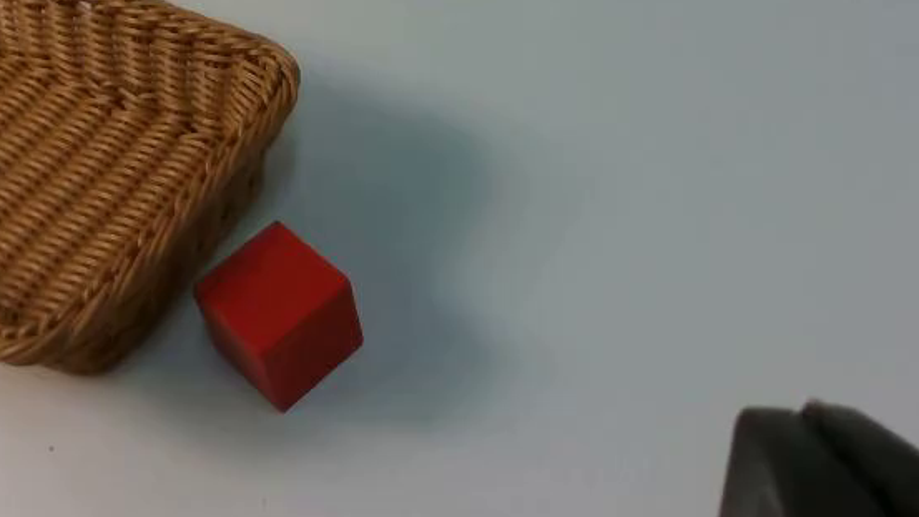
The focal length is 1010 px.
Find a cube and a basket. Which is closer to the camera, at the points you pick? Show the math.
Cube: pixel (280, 313), depth ≈ 41.0 cm
Basket: pixel (54, 178), depth ≈ 53.7 cm
Comparison: 41.0 < 53.7
Closer to the camera: cube
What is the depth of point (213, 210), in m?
0.477
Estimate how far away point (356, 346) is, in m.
0.452
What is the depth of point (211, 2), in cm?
62.6
